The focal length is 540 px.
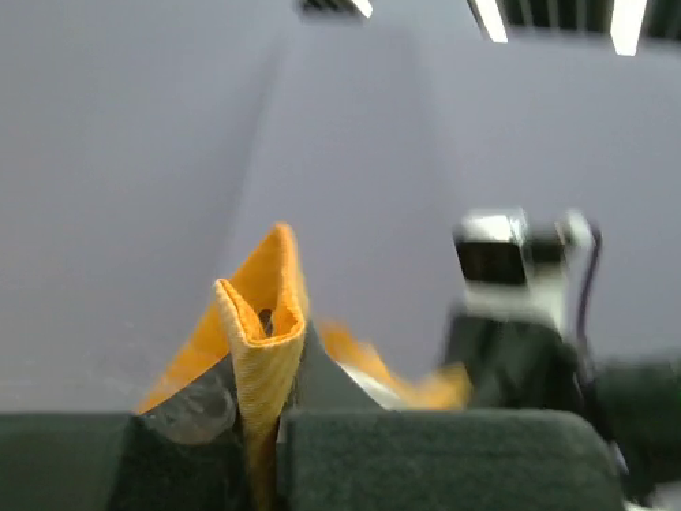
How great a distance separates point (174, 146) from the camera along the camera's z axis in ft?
2.20

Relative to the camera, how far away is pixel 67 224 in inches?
22.25

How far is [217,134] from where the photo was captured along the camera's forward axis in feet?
2.42

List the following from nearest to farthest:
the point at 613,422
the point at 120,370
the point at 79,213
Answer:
the point at 613,422
the point at 79,213
the point at 120,370

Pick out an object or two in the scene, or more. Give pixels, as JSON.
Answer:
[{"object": "pillowcase", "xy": [265, 328]}]

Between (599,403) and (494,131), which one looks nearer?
(599,403)

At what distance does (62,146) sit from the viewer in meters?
0.53

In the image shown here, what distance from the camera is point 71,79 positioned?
1.689 feet

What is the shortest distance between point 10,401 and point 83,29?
1.328 ft

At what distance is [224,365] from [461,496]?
0.242ft

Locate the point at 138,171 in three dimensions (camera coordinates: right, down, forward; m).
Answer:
(-0.244, -0.101, 0.631)

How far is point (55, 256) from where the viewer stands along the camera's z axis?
1.846 ft

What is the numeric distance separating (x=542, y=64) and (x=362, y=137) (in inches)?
9.01

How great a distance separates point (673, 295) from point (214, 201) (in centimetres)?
58.1

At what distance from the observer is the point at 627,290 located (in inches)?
23.28

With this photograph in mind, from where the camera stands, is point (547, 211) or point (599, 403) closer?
point (599, 403)

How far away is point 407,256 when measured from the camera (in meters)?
0.67

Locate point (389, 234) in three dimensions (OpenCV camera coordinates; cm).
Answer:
(6.1, -2.7, 68.2)
